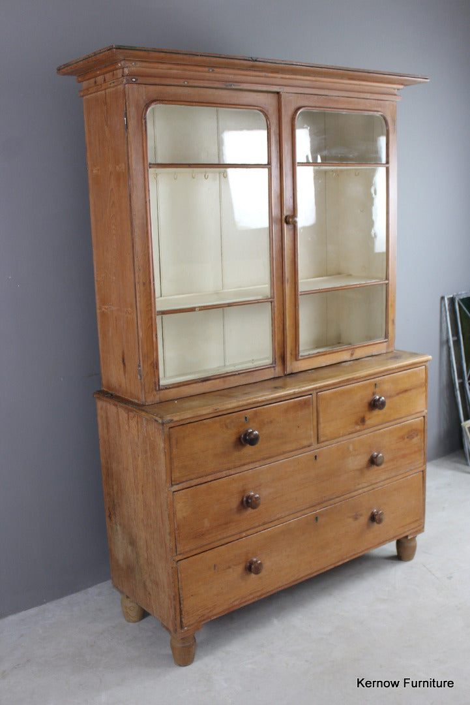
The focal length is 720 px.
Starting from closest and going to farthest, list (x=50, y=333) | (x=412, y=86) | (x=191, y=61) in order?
(x=191, y=61)
(x=50, y=333)
(x=412, y=86)

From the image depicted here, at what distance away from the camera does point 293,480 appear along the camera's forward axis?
2.35 m

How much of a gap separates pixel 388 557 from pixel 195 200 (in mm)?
1561

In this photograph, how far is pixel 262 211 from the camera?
233cm

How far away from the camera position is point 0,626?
2.42 metres

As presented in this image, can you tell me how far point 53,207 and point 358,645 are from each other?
5.64ft

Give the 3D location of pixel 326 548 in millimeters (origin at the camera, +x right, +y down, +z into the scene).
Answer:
(318, 678, 2480)

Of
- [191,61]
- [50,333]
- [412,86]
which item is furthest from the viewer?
[412,86]

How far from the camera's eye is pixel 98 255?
2248 mm

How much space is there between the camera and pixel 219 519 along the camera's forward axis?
2178mm

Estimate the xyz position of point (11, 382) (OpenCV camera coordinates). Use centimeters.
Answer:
(-74, 10, 238)

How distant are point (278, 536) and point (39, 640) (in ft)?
2.79

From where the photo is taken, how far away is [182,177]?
2232 mm

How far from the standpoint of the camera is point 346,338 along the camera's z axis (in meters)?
2.64

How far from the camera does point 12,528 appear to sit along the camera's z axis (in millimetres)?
2443

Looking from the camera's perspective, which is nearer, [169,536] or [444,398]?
[169,536]

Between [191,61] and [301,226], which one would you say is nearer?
[191,61]

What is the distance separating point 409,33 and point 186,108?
1.69 m

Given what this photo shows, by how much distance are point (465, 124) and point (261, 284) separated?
1.92 meters

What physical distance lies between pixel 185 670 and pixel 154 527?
17.6 inches

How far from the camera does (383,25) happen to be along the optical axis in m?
3.21

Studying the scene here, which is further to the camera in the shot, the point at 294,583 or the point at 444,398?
the point at 444,398

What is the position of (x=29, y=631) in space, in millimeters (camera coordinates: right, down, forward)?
(-684, 928, 2387)
